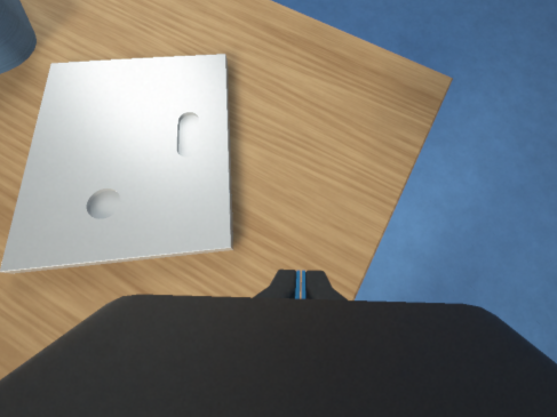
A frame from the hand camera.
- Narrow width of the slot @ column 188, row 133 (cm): 2.0
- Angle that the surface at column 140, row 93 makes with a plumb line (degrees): 90
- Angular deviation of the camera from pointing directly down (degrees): 17
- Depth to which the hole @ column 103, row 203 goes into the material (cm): 0.5
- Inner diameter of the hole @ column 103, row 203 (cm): 2.7
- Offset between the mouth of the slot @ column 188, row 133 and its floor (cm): 0.5
